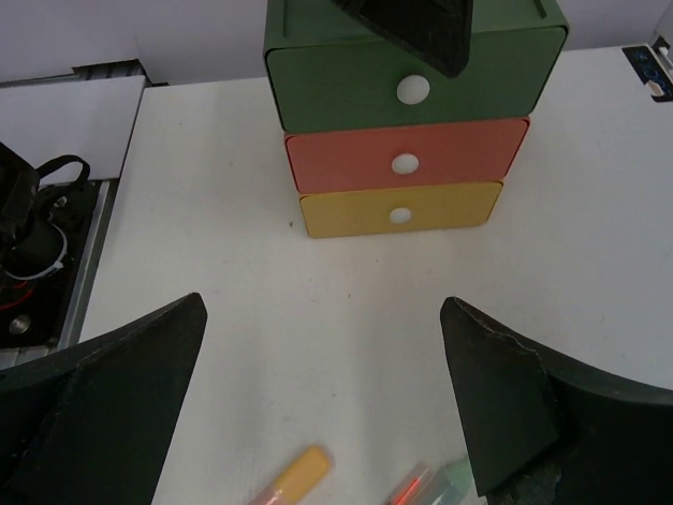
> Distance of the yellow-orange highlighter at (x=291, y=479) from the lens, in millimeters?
around 319 millimeters
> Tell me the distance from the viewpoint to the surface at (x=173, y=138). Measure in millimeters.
around 538 millimeters
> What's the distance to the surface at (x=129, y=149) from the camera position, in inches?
around 21.0 inches
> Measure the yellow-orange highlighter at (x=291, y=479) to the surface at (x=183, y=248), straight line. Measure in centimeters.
around 25.8 centimeters
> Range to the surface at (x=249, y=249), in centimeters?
around 44.5 centimeters
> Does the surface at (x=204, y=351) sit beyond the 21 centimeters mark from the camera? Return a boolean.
true
